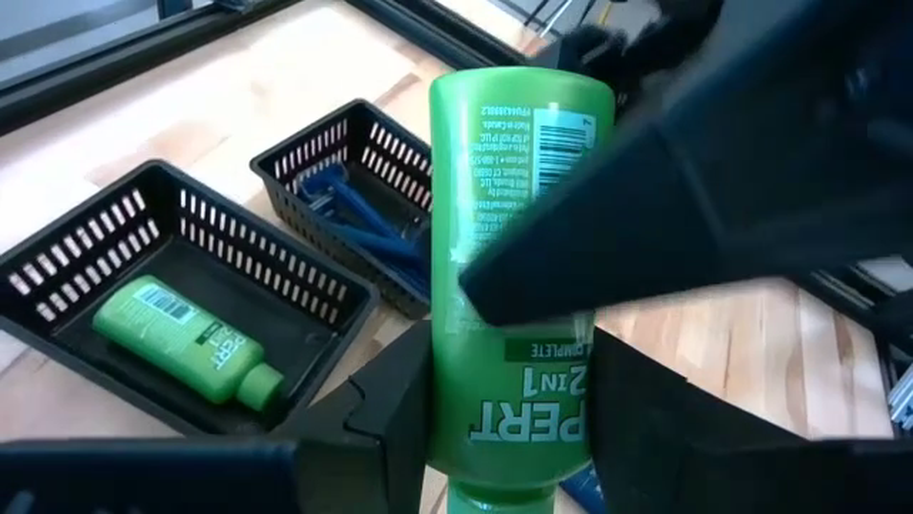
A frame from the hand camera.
Q1. Toward the basket at x=157, y=227 in the image: is the cap at x=258, y=387 moved up or down?
A1. up

Q2. Moving the basket at x=157, y=227 toward the green bottle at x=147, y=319: up or down, as seen in the picture?
A2. down

Q3. Right or left: which way would the green bottle need to move to be horizontally centred in the frame?
A3. right

